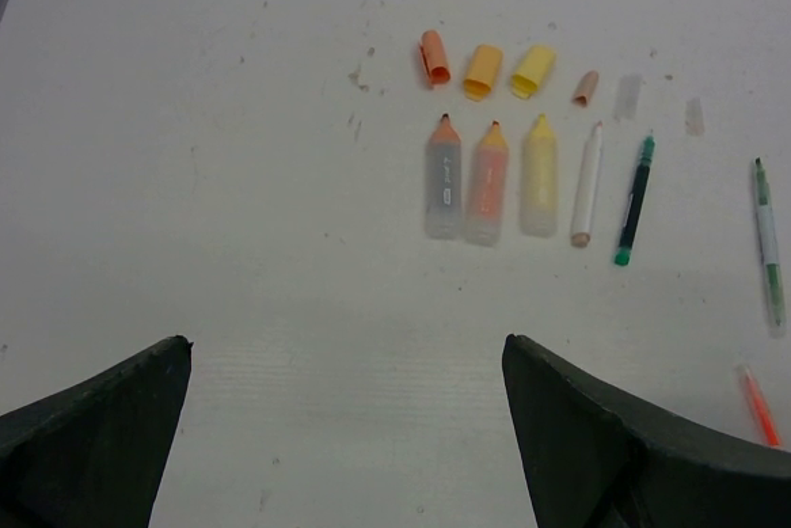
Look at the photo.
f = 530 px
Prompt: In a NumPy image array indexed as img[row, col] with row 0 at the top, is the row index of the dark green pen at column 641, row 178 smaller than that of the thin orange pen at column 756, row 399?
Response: Yes

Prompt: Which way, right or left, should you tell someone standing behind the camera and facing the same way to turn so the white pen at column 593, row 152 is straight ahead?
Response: Right

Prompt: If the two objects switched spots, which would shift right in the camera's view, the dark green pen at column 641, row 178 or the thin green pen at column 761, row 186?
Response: The dark green pen

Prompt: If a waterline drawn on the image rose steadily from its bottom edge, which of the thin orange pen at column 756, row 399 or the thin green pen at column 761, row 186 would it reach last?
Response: The thin green pen

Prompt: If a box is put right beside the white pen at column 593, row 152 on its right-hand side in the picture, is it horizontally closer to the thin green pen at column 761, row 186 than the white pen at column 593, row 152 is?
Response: Yes

